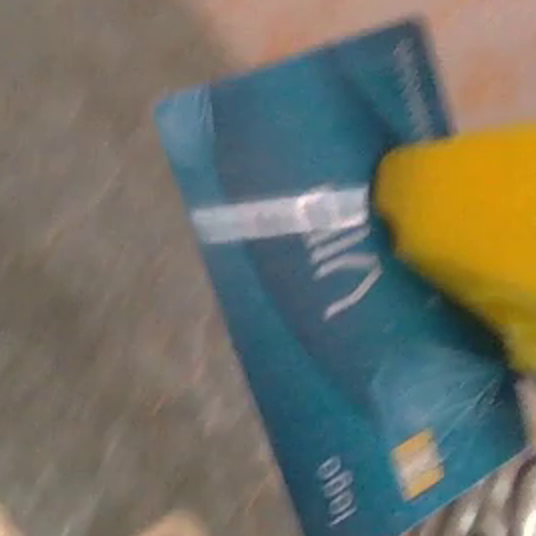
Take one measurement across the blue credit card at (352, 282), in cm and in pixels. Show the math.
True size ≈ 8.3 cm
Edges: (285, 63), (425, 516)
Size in the image = √((425 - 285)² + (516 - 63)²) = 474 px
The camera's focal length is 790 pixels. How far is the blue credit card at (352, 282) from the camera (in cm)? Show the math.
Depth = focal length · true size / size in the image = 790 · 8.3 / 474 = 13.8 cm
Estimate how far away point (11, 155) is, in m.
0.383
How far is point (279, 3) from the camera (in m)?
0.728
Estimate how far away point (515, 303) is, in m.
0.130
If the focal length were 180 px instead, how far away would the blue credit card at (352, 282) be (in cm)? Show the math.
Depth = focal length · true size / size in the image = 180 · 8.3 / 474 = 3.2 cm
